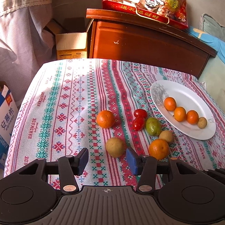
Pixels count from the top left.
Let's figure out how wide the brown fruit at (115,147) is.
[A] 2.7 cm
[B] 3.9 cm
[A]
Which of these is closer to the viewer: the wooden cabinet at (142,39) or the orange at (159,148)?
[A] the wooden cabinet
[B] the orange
[B]
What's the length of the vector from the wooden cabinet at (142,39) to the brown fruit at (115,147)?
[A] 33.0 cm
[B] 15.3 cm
[A]
